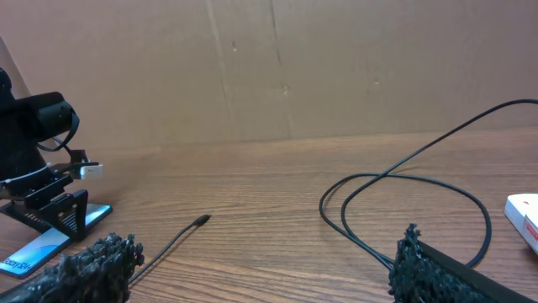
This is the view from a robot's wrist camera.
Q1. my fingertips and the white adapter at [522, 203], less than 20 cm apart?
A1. No

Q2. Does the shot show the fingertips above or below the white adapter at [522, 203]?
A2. Below

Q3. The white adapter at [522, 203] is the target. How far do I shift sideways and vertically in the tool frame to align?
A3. 29.0 cm right and 11.2 cm down

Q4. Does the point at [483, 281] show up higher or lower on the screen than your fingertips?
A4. Lower

